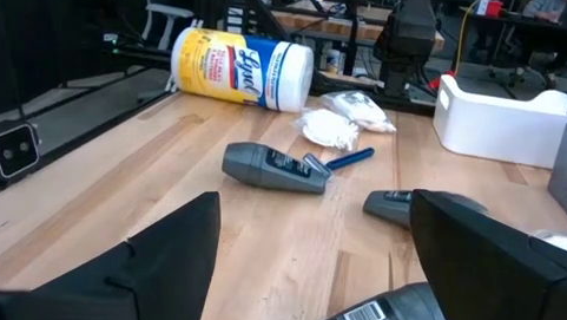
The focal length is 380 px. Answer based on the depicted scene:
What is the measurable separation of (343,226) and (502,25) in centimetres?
396.6

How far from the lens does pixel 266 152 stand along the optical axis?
0.401m

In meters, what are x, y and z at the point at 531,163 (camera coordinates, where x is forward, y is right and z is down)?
(0.530, 0.345, 0.005)

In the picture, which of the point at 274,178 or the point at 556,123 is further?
the point at 556,123

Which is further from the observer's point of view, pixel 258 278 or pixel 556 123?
pixel 556 123

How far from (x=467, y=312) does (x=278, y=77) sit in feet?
1.681

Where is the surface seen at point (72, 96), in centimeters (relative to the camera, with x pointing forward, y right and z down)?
(281.9, -156.2, -47.2)

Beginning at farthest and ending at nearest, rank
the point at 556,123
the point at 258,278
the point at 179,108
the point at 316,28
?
the point at 316,28 > the point at 179,108 > the point at 556,123 > the point at 258,278

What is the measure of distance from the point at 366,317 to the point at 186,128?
14.66 inches

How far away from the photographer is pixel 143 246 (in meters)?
0.073

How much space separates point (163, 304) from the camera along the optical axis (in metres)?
0.069

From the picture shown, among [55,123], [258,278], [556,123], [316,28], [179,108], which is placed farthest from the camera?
[55,123]

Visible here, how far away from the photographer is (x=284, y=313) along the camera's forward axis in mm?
275

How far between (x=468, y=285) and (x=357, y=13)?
5.825ft

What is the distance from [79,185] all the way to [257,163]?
7.05 inches

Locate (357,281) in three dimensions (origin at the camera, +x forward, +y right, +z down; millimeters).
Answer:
(310, 59, 97)

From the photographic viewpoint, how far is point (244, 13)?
28.46 inches

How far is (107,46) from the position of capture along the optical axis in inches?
31.58

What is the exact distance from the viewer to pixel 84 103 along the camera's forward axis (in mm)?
2705

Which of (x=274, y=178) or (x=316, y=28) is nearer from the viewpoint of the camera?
(x=274, y=178)

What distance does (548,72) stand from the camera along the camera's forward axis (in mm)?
3646

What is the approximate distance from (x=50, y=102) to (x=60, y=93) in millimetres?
176

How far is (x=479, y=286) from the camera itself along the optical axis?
0.254 ft
